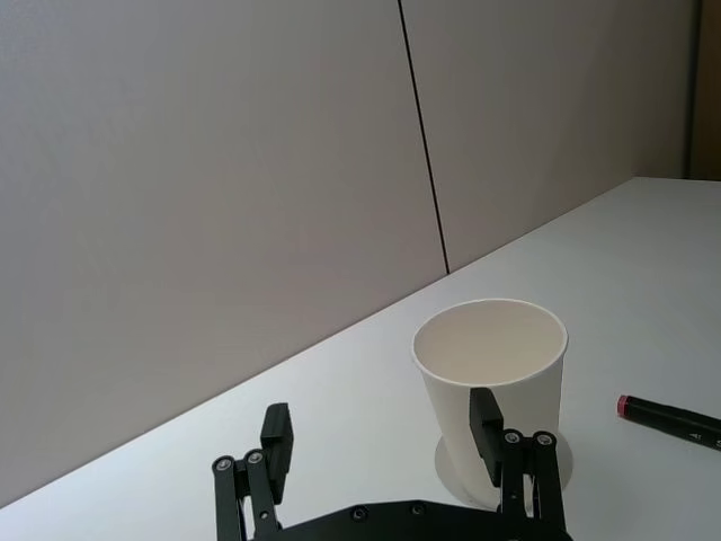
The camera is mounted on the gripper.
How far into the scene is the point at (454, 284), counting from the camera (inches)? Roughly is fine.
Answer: Around 22 inches.
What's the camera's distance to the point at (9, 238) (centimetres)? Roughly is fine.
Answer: It's 34 centimetres away.
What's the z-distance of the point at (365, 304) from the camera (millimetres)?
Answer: The camera is 535 millimetres from the point at (365, 304).
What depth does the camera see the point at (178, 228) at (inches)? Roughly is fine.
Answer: It's roughly 16 inches from the lens.
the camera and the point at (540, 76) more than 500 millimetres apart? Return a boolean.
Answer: True
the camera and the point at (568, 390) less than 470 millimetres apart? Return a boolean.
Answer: True
